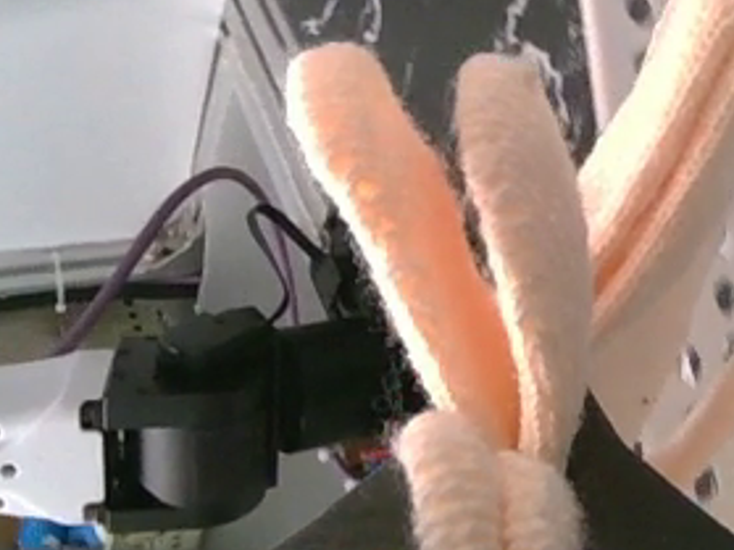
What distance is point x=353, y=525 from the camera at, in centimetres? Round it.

9 cm

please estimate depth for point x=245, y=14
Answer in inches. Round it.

28 in

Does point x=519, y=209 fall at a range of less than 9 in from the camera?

Yes

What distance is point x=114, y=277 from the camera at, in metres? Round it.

0.77 m

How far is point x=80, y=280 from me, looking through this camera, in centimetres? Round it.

84 cm

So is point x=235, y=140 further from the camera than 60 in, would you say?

No

